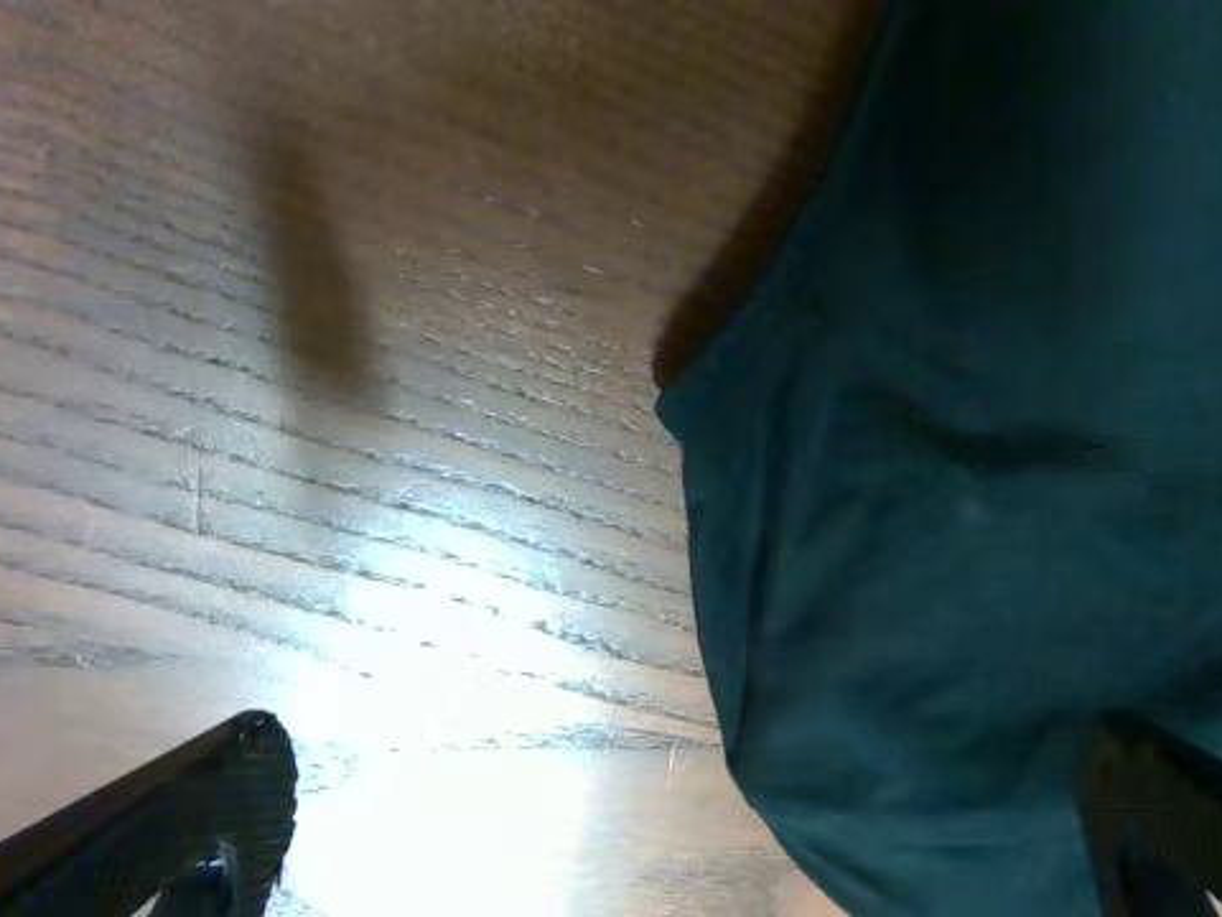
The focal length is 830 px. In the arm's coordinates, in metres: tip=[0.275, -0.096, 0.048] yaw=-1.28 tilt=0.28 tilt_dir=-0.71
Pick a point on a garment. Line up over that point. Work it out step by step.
Garment: pixel (1067, 416)
Where the gripper would land: (589, 545)
Gap right in the picture: about 0.096 m
Gap up in the picture: about 0.020 m
Picture right, in the arm's axes = (cos(yaw), sin(yaw)) = (cos(-1.28), sin(-1.28)) = (0.287, -0.958)
Picture up, in the arm's axes = (-sin(yaw), cos(yaw)) = (0.958, 0.287)
Move = gap right * picture right + gap up * picture up = 0.096 * (0.287, -0.958) + 0.020 * (0.958, 0.287) = (0.047, -0.086) m
New position = tip + move = (0.275, -0.096) + (0.047, -0.086) = (0.322, -0.182) m
Distance to move = sqrt(0.047^2 + (-0.086)^2) = 0.098 m
Already lined up (within 0.02 m)? 0.098 >= 0.02, so no
